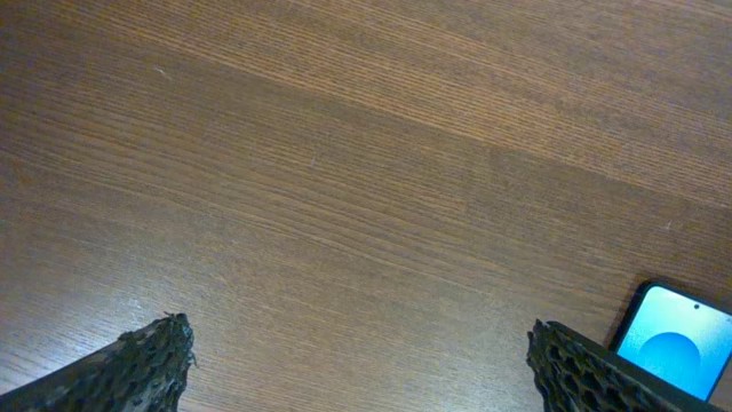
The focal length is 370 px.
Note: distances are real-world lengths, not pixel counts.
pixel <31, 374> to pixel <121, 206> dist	14.8 centimeters
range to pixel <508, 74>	26.0 centimeters
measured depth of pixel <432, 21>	25.8 centimeters
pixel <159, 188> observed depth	26.8 centimeters
